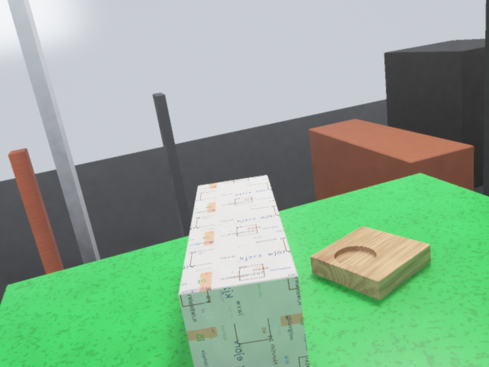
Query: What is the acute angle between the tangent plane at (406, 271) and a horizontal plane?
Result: 90°
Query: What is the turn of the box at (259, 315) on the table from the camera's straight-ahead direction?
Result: 0°
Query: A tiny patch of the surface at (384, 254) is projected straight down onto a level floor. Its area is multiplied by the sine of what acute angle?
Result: 90°
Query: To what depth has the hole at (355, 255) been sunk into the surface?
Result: 0.006 m
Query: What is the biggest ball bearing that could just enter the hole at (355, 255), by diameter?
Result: 0.044 m
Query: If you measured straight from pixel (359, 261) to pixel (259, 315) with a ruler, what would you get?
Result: 0.182 m
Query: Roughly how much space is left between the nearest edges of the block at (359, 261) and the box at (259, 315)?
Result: 0.029 m
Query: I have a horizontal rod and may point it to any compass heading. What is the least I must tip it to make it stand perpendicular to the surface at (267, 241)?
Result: 90°
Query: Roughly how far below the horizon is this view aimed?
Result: 18°
